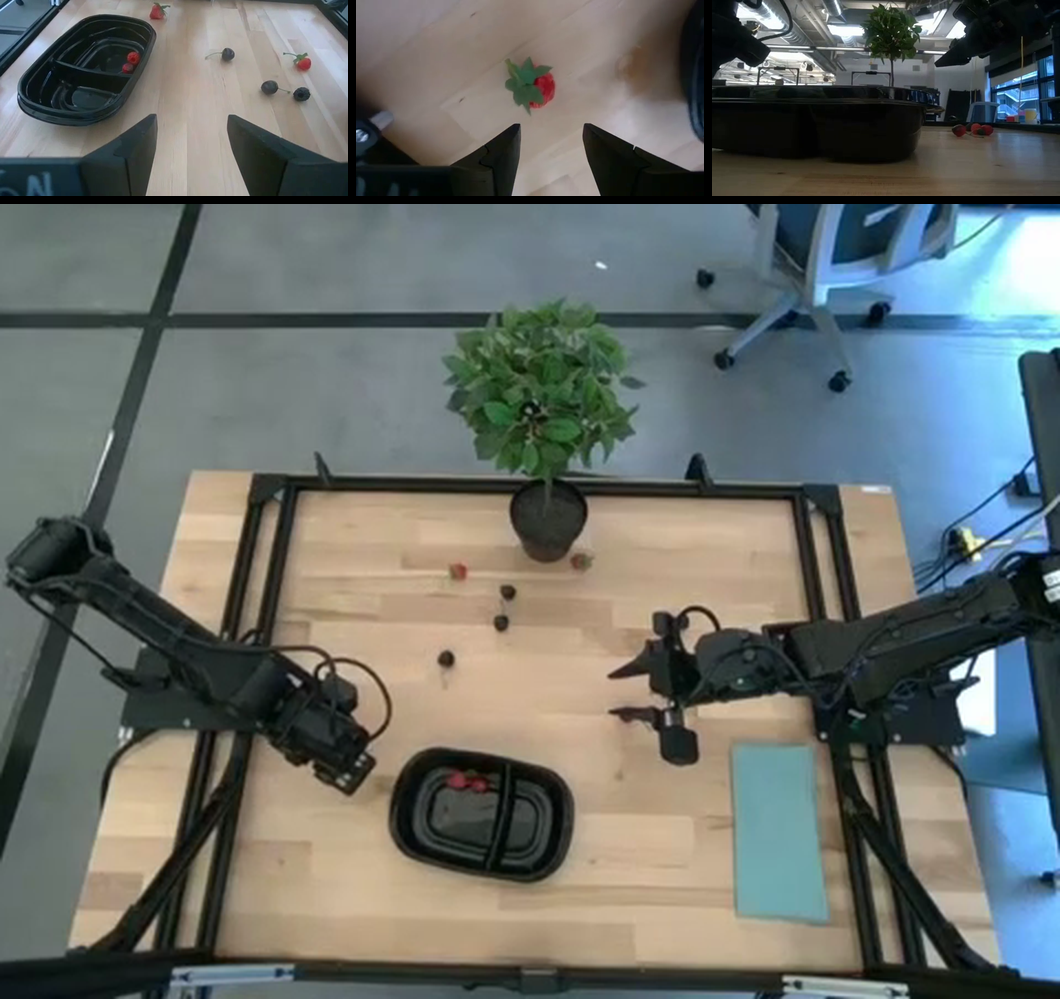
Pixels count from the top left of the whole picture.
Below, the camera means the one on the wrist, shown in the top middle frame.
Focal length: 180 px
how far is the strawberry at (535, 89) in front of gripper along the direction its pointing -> That'd be 1.2 centimeters.
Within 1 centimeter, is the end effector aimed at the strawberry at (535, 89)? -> No
